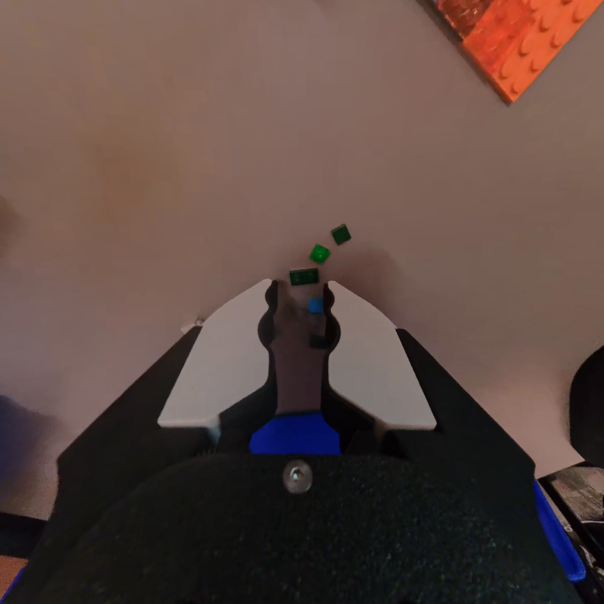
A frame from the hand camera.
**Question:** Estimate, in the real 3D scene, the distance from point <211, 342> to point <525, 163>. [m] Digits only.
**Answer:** 0.159

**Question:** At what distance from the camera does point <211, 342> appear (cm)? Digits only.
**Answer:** 8.6

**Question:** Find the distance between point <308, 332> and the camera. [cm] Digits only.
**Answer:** 16.6

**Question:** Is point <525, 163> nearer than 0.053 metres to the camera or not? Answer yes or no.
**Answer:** No

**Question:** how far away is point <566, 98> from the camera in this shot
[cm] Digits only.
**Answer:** 10.6

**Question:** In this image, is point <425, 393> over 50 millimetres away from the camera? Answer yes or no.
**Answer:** Yes

